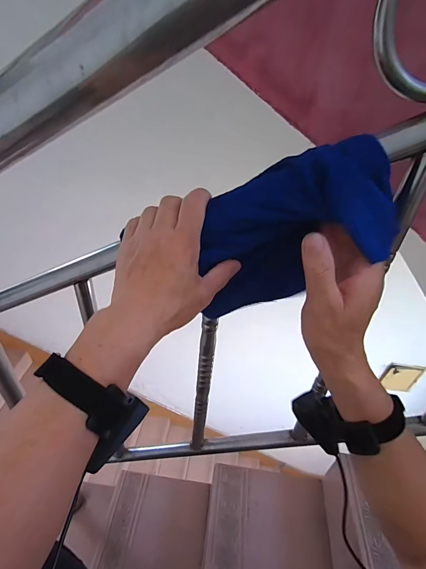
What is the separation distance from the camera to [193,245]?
0.301 metres

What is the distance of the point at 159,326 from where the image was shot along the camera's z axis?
10.72 inches

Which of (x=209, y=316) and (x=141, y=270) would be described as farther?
(x=209, y=316)

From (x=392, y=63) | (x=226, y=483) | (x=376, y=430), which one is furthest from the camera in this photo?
(x=226, y=483)

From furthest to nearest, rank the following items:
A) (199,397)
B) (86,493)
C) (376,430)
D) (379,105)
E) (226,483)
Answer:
(86,493) > (226,483) > (199,397) > (379,105) > (376,430)

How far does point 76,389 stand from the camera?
0.817ft

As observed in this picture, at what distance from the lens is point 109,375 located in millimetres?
237

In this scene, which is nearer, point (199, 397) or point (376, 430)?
point (376, 430)

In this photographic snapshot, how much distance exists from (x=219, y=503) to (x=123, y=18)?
0.825 metres

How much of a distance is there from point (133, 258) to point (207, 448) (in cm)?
46.4

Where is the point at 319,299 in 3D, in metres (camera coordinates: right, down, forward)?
(0.088, 0.014, 0.266)

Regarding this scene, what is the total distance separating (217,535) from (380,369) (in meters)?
2.359

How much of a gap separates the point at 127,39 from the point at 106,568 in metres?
0.986

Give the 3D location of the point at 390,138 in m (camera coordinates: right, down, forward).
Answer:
(0.142, -0.115, 0.264)

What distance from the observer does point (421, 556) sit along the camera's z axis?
283 millimetres

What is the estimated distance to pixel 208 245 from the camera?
0.317 m

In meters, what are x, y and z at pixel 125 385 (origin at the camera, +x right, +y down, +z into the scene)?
(-0.071, 0.082, 0.252)

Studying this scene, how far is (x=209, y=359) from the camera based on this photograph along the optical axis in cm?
45.4

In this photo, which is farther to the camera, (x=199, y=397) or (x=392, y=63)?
(x=199, y=397)

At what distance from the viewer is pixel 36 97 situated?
0.261 metres

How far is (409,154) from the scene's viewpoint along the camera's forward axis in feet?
0.859

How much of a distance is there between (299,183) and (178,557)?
881 mm

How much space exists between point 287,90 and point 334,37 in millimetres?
59
